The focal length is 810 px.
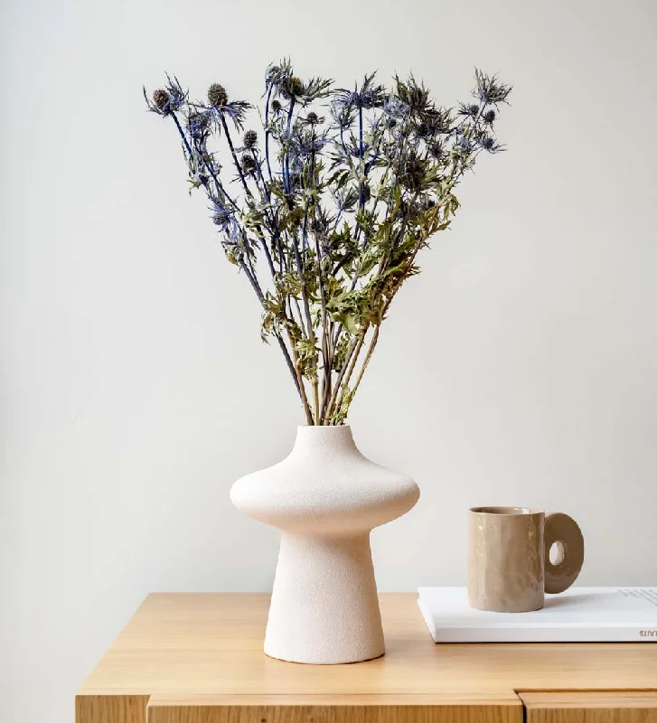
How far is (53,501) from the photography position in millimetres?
1263

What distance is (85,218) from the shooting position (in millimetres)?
1278

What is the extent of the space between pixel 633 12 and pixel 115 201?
2.88ft

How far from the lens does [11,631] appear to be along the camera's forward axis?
1.25m

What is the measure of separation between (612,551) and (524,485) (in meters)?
0.17

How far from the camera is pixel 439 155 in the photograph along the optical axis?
903 millimetres

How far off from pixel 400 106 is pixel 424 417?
1.82ft

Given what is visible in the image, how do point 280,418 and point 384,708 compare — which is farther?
point 280,418

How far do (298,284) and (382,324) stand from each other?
0.41 metres

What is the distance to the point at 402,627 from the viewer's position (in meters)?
1.03

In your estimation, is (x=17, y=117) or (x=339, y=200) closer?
(x=339, y=200)

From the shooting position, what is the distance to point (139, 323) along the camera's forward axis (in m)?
1.27

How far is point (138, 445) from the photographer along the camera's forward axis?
1269 millimetres

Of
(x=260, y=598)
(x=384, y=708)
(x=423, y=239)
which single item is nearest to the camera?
(x=384, y=708)

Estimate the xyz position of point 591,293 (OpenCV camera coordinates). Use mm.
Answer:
(419, -109, 1296)

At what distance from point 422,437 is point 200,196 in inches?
20.4

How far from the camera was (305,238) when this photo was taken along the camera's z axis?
0.89m

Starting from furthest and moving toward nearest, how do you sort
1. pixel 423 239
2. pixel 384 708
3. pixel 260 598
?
pixel 260 598 → pixel 423 239 → pixel 384 708

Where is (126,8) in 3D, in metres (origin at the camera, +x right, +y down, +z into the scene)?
(-0.32, -0.56, 1.29)

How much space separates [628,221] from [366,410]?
0.52m

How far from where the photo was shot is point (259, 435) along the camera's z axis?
1.27 meters

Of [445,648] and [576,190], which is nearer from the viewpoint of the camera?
[445,648]

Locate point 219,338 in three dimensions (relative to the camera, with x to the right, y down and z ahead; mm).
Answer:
(-172, -36, 1276)
